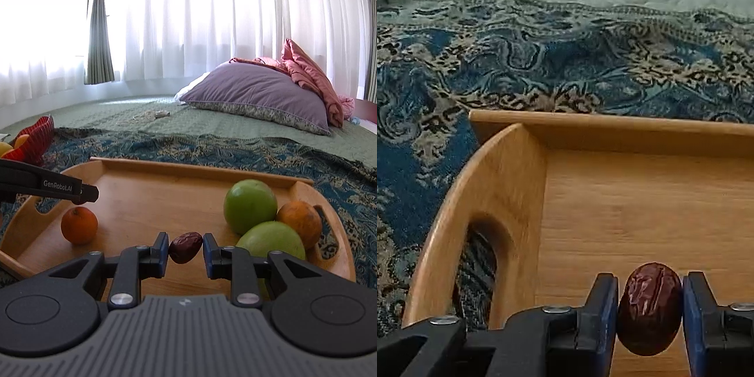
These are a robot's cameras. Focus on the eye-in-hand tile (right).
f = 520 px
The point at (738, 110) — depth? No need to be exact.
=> Approximately 13 inches.
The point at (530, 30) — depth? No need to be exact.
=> Approximately 16 inches.
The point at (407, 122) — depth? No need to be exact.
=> Approximately 12 inches.
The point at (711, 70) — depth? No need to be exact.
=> Approximately 14 inches.
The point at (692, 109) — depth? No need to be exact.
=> Approximately 13 inches.
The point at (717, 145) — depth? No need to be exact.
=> Approximately 10 inches.
